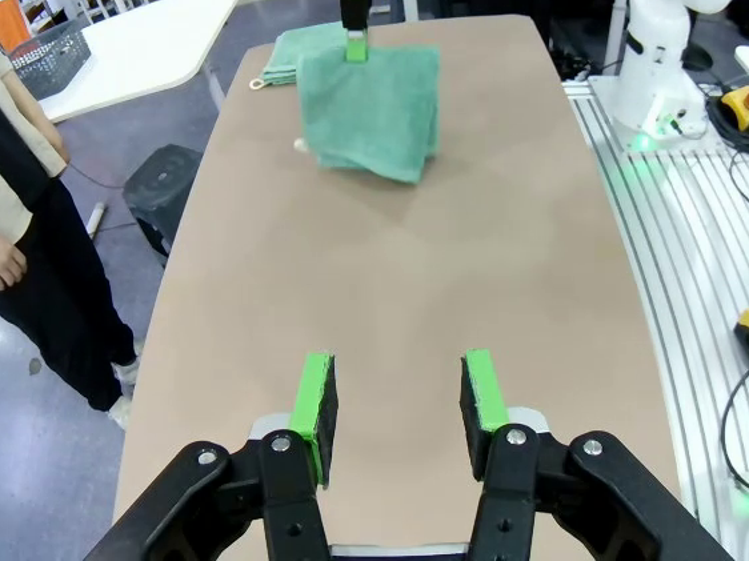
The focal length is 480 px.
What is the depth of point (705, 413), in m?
0.53
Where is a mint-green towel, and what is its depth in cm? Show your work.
Position in the image: (368, 113)
Edges: (301, 114), (437, 114)
Apparent size = 437 - 301 = 136 px
True size ≈ 16.7 cm
Depth = focal length * true size / apparent size = 480 * 16.7 / 136 = 58.9 cm
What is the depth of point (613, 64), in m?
1.84
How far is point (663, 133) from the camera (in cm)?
79.8
